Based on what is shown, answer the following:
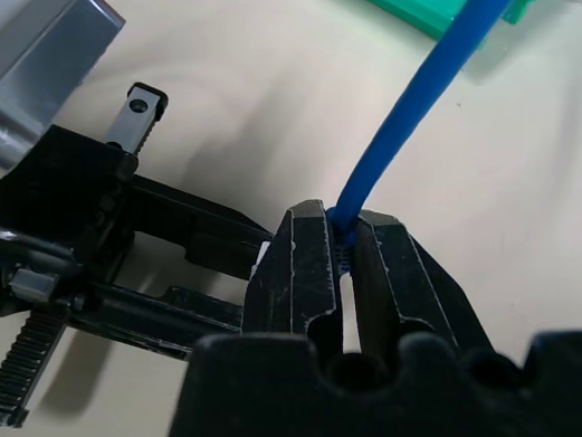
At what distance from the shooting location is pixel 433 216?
180 millimetres

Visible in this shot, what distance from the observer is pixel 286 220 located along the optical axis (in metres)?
0.101

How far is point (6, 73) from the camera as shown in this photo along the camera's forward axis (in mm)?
75

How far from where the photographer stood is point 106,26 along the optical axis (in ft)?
0.308

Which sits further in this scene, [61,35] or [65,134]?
[65,134]

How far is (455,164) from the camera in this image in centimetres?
19.3

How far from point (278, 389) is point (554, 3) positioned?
28.7cm

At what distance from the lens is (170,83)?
0.214m

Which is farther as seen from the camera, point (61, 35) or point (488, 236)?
point (488, 236)

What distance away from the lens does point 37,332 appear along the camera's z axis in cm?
13.0

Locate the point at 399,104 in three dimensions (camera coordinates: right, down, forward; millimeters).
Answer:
(20, -21, 80)

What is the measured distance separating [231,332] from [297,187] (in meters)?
0.075

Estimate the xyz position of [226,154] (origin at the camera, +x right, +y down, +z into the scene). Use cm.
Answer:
(-2.8, -2.8, 19.4)

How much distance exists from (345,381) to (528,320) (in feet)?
0.405

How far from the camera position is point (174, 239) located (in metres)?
0.163

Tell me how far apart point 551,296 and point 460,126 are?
8.5cm

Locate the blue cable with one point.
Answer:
(433,88)
